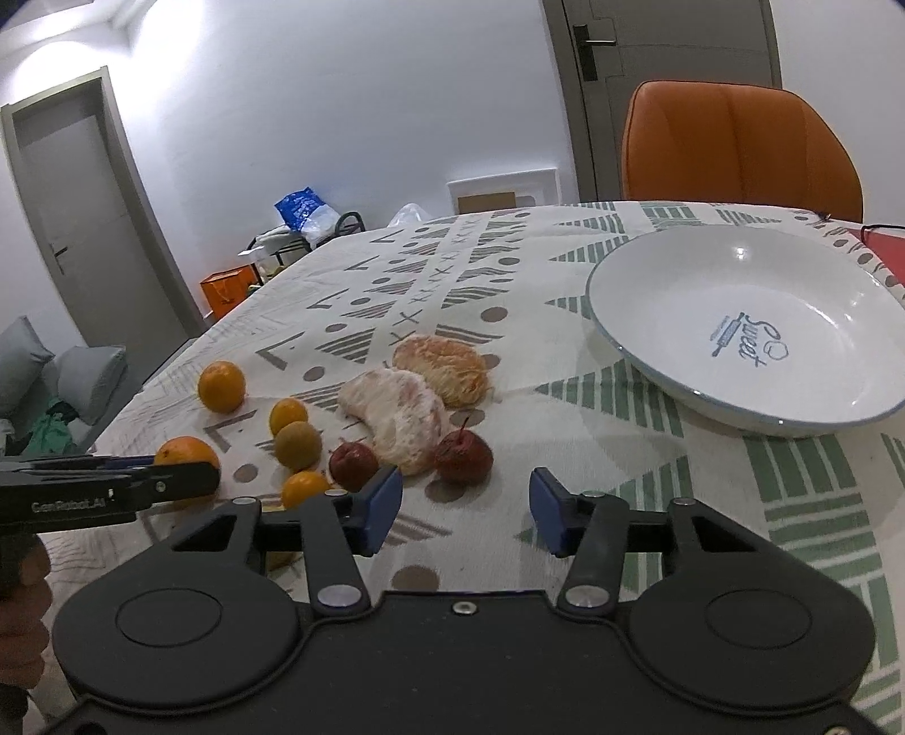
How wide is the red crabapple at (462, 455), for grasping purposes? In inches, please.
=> 1.0in
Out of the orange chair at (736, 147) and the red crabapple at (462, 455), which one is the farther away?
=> the orange chair
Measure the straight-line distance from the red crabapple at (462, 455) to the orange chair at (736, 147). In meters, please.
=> 0.756m
